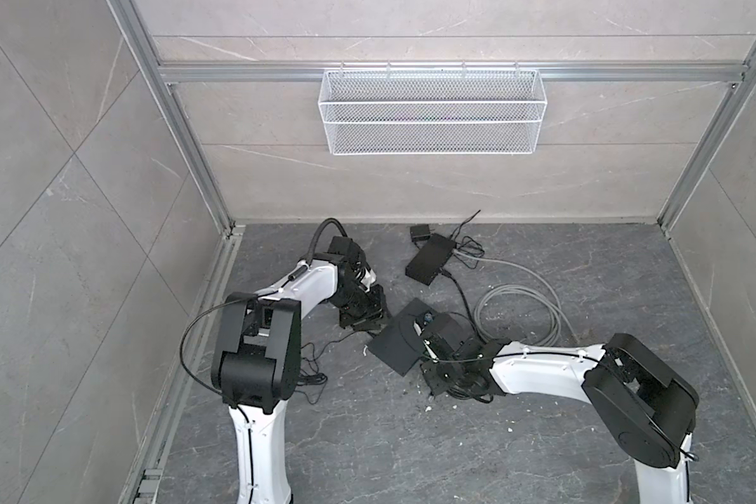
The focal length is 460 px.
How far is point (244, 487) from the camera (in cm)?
62.4
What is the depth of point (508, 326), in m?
1.030
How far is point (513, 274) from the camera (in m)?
1.123
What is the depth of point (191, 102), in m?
1.010
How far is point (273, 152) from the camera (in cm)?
110.4
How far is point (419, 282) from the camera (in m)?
1.114
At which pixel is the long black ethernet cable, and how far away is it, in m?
(442, 270), 1.122 m
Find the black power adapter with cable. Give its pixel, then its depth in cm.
(419, 233), 120.0 cm
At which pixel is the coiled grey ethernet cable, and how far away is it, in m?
(555, 308), 1.044 m
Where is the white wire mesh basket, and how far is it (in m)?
(357, 120), 0.959 m
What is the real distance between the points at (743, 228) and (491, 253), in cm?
54.9
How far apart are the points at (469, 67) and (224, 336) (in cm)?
68.0
